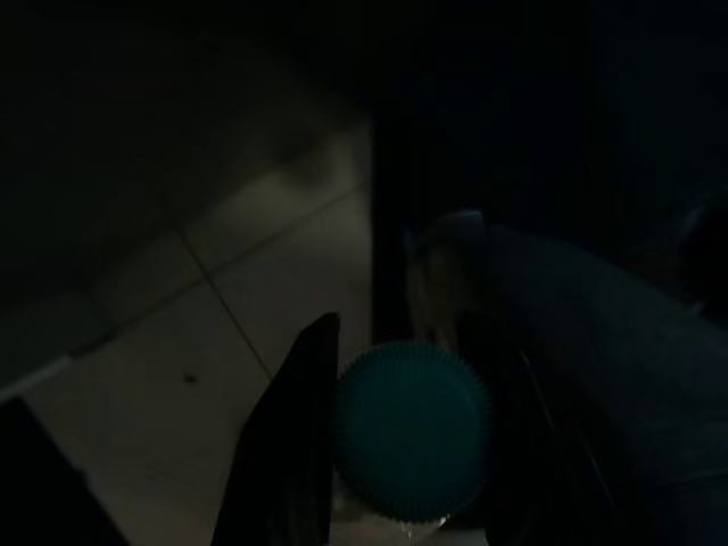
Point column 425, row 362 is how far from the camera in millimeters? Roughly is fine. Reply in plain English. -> 80 mm from the camera.
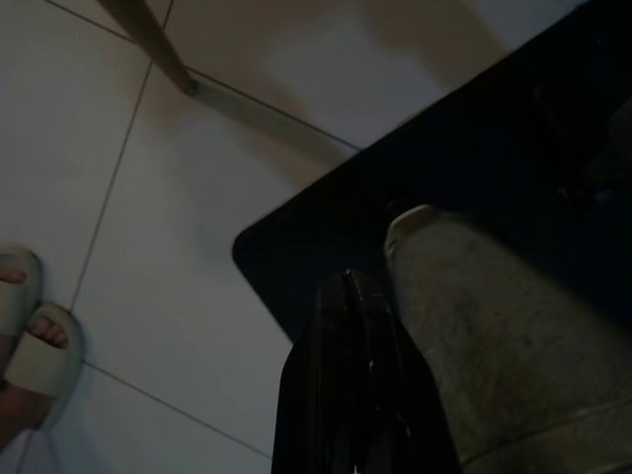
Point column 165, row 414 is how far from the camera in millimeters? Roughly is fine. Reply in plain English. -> 704 mm from the camera.
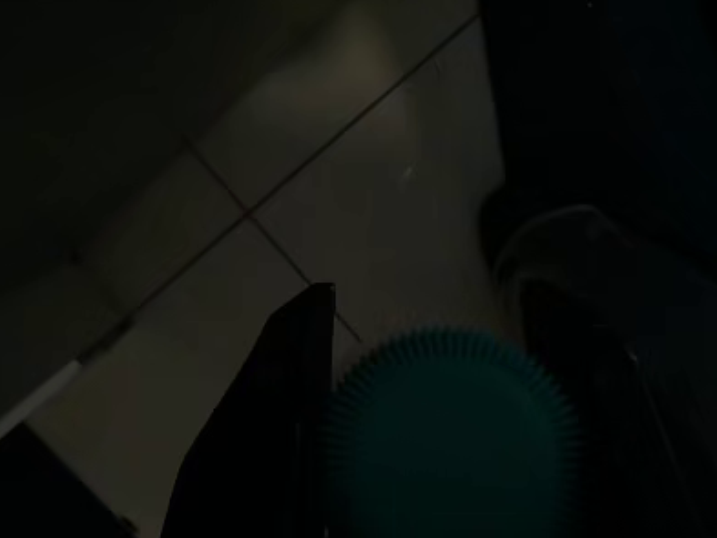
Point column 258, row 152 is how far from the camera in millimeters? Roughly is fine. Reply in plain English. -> 628 mm from the camera.
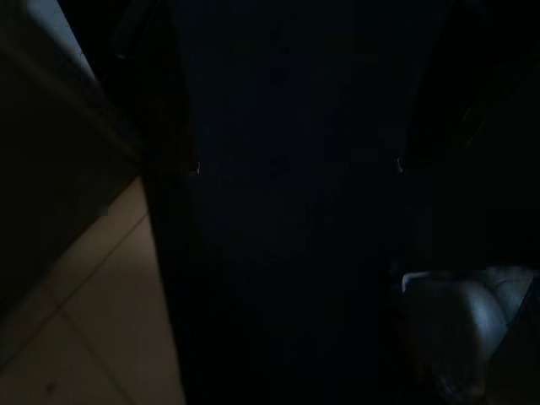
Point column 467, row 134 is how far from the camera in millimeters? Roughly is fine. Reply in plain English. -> 82 mm from the camera.
